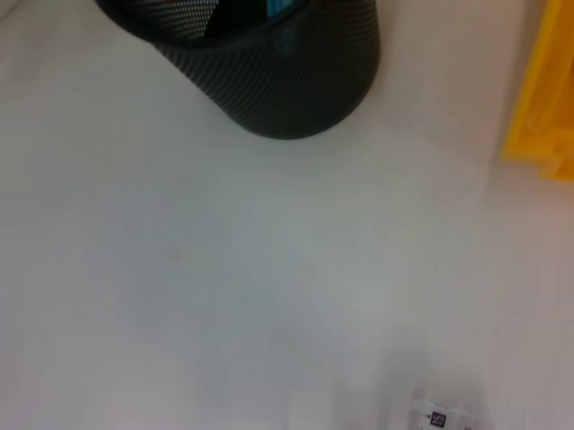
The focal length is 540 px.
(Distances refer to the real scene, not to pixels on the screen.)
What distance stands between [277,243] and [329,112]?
6.0 centimetres

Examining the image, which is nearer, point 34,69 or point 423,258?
point 423,258

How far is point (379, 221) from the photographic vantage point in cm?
22.7

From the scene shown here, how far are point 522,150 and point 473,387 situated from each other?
0.098 meters

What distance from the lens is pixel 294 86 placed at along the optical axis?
186 millimetres

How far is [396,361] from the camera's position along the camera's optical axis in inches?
8.61

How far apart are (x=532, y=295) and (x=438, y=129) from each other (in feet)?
0.248

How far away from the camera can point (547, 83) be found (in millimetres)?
150

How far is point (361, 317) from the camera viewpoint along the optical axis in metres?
0.224

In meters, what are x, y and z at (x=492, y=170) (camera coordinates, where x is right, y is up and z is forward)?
(0.081, 0.018, 0.221)

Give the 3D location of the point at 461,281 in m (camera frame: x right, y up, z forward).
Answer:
(0.067, -0.026, 0.218)

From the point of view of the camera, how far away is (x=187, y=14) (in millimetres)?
226

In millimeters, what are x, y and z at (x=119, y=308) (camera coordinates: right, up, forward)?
(-78, -42, 246)

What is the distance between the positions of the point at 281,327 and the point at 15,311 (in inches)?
5.00

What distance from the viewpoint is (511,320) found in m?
0.212

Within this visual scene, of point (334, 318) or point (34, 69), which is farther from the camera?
point (34, 69)

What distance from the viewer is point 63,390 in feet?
0.808

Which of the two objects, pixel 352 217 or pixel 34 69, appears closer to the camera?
pixel 352 217

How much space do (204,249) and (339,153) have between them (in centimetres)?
7.3

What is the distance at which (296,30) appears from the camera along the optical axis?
15.4cm

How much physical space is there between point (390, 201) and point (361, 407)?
84 millimetres
